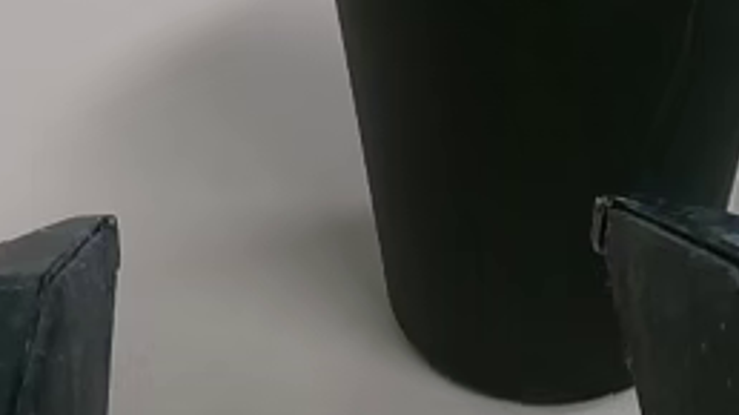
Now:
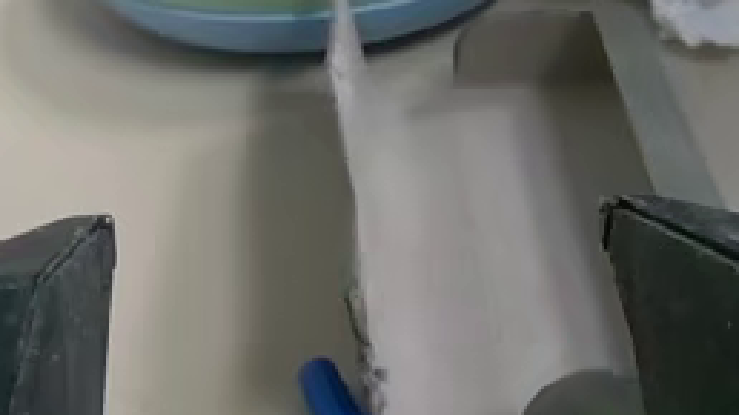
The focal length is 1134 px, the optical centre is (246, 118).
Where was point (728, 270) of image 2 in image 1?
on the gripper
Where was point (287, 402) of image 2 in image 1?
out of view
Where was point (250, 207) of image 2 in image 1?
out of view
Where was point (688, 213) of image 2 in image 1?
on the gripper
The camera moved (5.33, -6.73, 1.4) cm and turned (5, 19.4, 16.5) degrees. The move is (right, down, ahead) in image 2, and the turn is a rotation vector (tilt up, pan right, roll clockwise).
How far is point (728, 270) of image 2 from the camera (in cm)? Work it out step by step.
In image 1: it moves with the camera, so can't triangulate
Depth ≈ 7.9 cm
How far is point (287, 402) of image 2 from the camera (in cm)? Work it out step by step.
In image 1: out of view, so can't triangulate
Depth ≈ 24.7 cm
